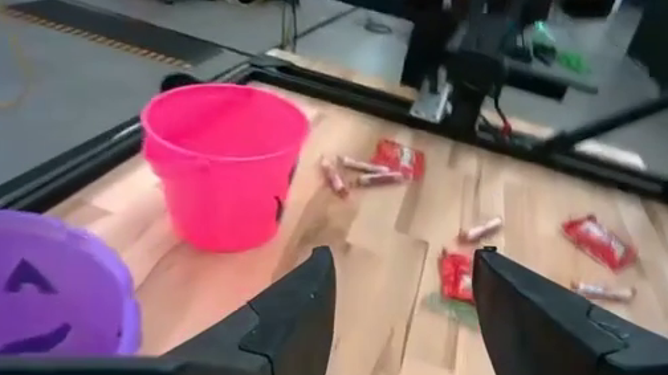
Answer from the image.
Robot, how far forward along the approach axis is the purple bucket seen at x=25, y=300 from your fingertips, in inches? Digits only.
4
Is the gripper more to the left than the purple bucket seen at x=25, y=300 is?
no
